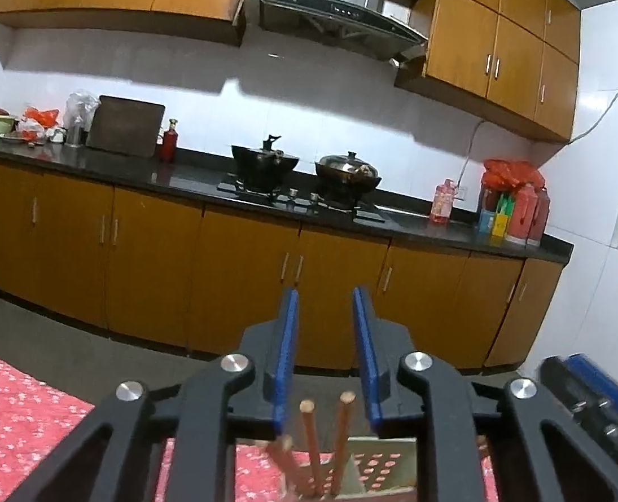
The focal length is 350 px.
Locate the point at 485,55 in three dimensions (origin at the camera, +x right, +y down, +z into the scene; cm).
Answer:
(89.5, -97.4, 138.9)

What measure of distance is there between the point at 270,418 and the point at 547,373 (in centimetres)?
15.4

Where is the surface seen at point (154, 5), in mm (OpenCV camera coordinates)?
(-704, -1050, 1134)

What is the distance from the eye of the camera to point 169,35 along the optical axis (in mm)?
1470

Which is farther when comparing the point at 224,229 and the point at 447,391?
the point at 224,229

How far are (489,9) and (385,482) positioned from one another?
199.8 centimetres

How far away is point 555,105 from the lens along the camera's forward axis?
4.978 feet

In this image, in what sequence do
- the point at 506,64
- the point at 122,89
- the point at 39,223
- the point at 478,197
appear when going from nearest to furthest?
1. the point at 39,223
2. the point at 506,64
3. the point at 122,89
4. the point at 478,197

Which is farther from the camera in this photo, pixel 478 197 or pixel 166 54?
pixel 478 197

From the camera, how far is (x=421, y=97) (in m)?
1.77

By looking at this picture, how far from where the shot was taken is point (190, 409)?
66 mm

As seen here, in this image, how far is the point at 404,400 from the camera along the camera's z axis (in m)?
0.07

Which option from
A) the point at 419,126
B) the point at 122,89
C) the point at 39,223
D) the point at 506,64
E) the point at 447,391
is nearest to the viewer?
the point at 447,391

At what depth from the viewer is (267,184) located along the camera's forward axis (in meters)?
1.47

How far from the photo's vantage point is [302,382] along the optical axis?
1493mm

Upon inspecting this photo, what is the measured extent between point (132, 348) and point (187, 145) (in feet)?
3.44

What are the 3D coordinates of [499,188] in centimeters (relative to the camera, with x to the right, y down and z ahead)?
(114.3, -35.2, 183.2)

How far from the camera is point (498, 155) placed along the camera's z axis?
1940 millimetres

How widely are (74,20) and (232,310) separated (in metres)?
1.72

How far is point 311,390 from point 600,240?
1.66 m

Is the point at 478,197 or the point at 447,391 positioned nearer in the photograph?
the point at 447,391

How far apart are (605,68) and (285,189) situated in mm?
2018

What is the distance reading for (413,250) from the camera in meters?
1.42
